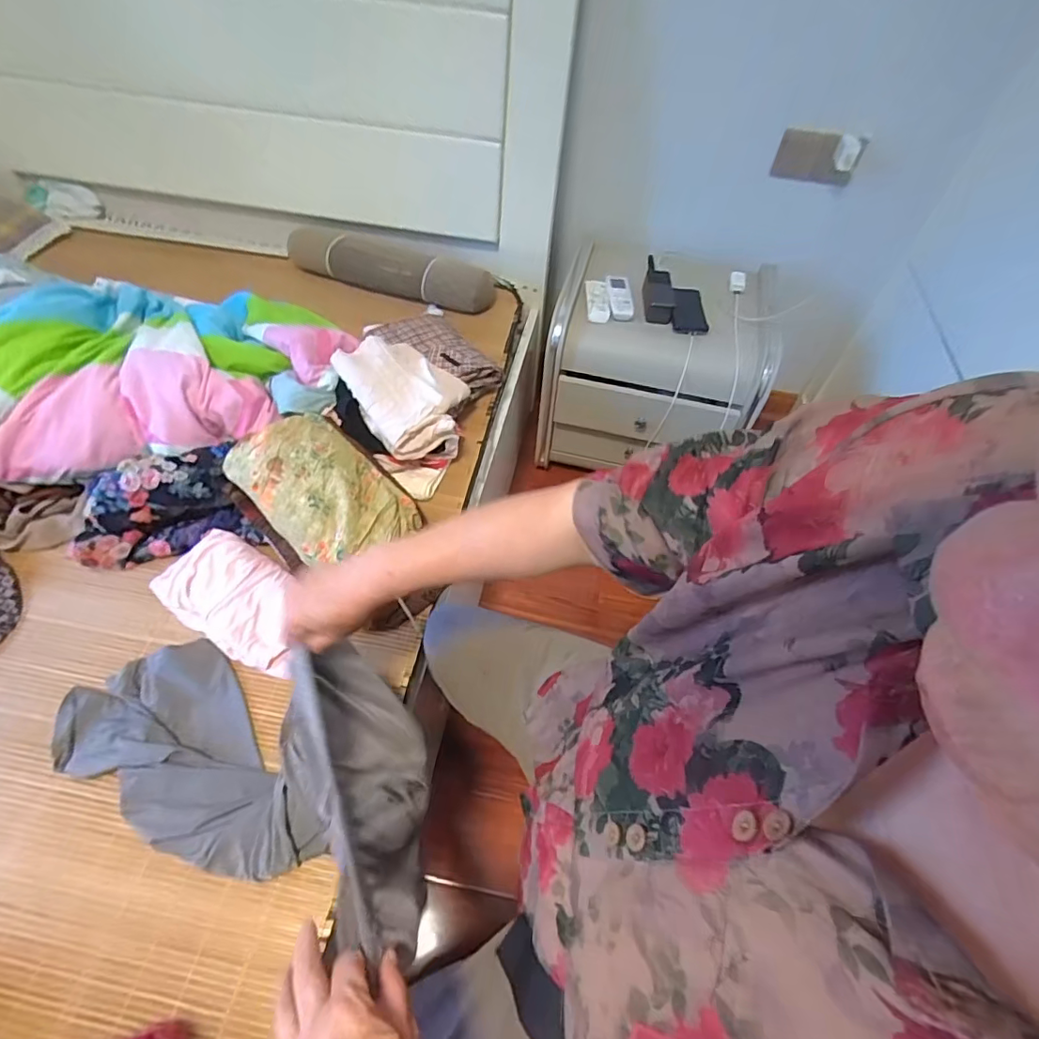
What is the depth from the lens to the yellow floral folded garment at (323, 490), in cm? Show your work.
Edges: (266, 426), (372, 546)
Real span across the line of sight ≈ 23.1 cm
Apparent span = √((372 − 266)² + (546 − 426)²) = 160 px
Focal length ≈ 520 px
Depth = focal length × real span / apparent span = 520 × 23.1 / 160 = 75.1 cm
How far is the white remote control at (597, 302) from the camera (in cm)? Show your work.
Edges: (595, 280), (599, 323)
Real span across the line of sight ≈ 9.8 cm
Apparent span = √((599 − 595)² + (323 − 280)²) = 43 px
Depth = focal length × real span / apparent span = 520 × 9.8 / 43 = 118.5 cm
